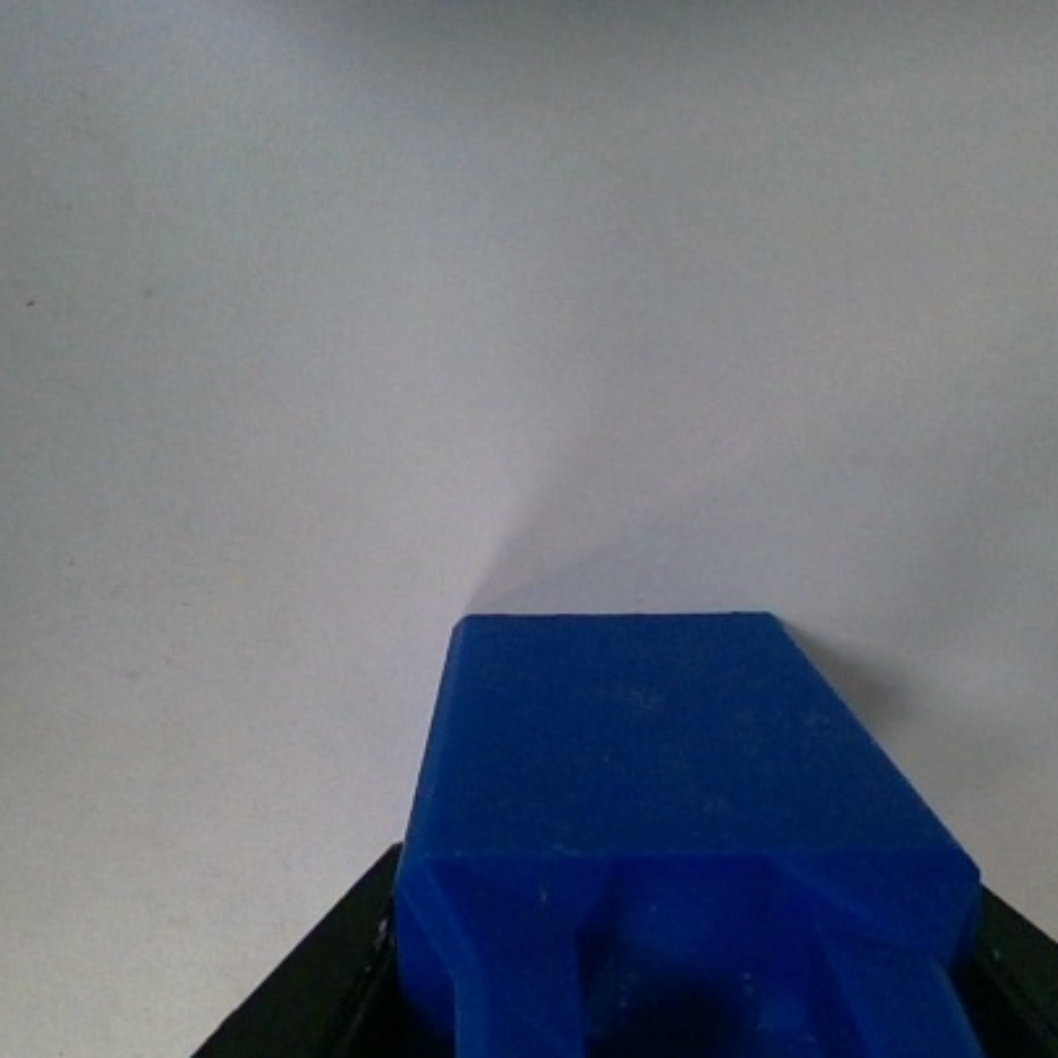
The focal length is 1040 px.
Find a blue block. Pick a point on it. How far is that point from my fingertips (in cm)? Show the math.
Where the fingertips would meet: at (636, 873), depth ≈ 10.0 cm
Blue block: at (685, 907), depth ≈ 7.6 cm
Forward = object depth - fingertip depth = 7.6 - 10.0 = -2.4 cm
Right of the fingertips ≈ 0.2 cm
Down from the fingertips ≈ -0.3 cm
Straight-line distance = √(forward² + right² + down²) = √((-2.4)² + 0.2² + (-0.3)²) = 2.4 cm
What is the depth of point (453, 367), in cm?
12.6
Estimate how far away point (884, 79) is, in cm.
11.9
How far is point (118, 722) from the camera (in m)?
0.140
